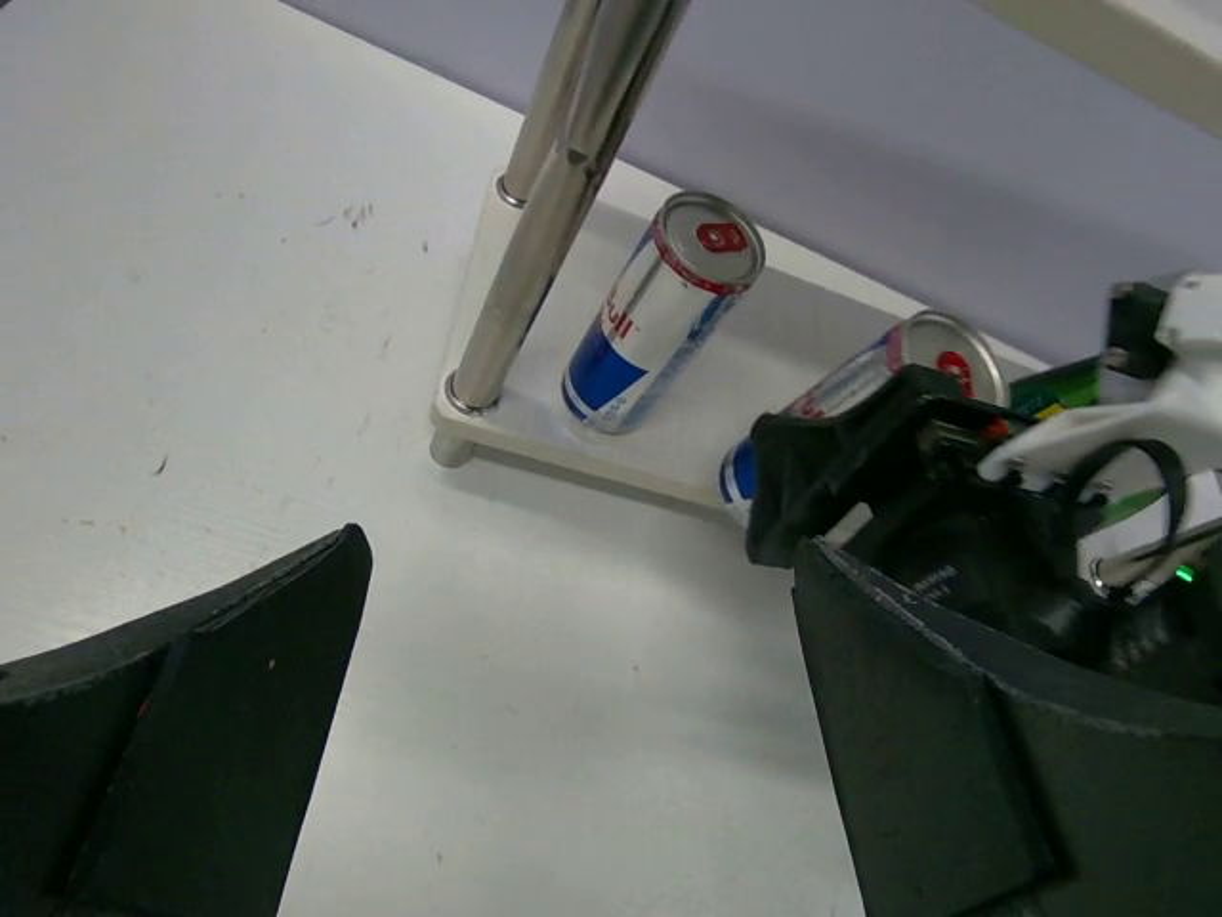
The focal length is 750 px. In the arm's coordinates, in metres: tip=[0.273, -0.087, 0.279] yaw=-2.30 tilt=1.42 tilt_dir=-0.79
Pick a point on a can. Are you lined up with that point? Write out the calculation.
Can: at (697, 256)
Spot straight below the gripper: (379, 749)
Offset right in the image ≈ 0.072 m
Offset up in the image ≈ 0.172 m
Image right, in the arm's axes = (cos(yaw), sin(yaw)) = (cos(-2.30), sin(-2.30)) = (-0.666, -0.746)
Image up, in the arm's axes = (-sin(yaw), cos(yaw)) = (0.746, -0.666)
Move = offset right × image right + offset up × image up = 0.072 × (-0.666, -0.746) + 0.172 × (0.746, -0.666) = (0.080, -0.168) m
New position = tip + move = (0.273, -0.087) + (0.080, -0.168) = (0.353, -0.255) m
Length of the move = √(0.080² + (-0.168)²) = 0.186 m
Lined up (within 0.02 m)? 0.186 ≥ 0.02, so no
